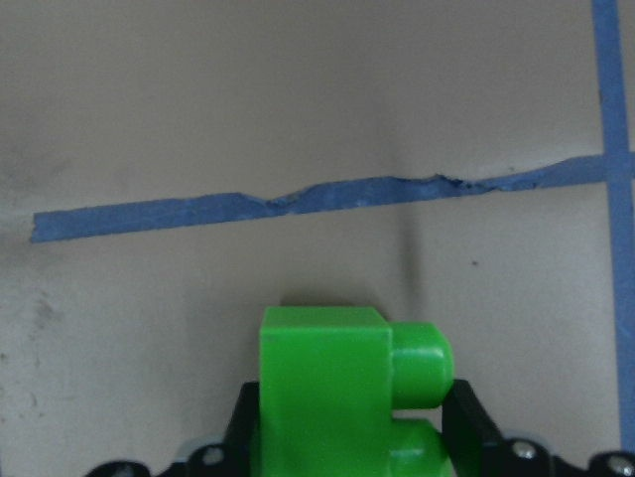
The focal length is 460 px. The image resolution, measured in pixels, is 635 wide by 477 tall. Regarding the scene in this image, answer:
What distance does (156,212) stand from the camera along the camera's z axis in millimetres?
177

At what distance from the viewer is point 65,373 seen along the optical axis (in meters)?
0.179

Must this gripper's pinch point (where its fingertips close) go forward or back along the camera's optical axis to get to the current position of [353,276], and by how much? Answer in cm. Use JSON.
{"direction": "forward", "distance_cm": 2.5}

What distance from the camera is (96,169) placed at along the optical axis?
17.6 centimetres

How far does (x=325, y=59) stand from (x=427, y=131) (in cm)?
4.9

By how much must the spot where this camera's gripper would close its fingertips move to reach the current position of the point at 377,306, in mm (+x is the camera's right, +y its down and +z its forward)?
(11, -31, 27)

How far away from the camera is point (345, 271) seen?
18.4 cm

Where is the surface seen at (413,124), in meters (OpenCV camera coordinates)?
(0.036, -0.044, 0.183)

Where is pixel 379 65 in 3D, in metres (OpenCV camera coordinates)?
(0.022, -0.067, 0.181)

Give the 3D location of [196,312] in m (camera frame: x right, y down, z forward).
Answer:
(-0.050, 0.030, 0.181)

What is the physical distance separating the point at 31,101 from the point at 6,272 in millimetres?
66

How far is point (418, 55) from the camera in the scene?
0.182 metres

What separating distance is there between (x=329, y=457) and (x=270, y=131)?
0.117 metres

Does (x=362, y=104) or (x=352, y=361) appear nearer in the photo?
(x=352, y=361)

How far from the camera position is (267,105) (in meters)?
0.179

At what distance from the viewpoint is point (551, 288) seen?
0.627ft

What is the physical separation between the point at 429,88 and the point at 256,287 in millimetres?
105

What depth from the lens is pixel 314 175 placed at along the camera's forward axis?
0.181 m

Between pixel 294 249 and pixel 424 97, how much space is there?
0.080 m

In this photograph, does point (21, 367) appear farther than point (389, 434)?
Yes

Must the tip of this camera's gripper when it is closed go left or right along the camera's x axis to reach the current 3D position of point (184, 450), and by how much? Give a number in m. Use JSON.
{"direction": "left", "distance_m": 0.066}

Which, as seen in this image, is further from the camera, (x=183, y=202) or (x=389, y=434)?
(x=183, y=202)

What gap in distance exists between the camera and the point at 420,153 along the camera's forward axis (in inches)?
7.25

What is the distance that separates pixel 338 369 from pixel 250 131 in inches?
3.81

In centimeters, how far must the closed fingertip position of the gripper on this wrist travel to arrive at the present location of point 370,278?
5.0
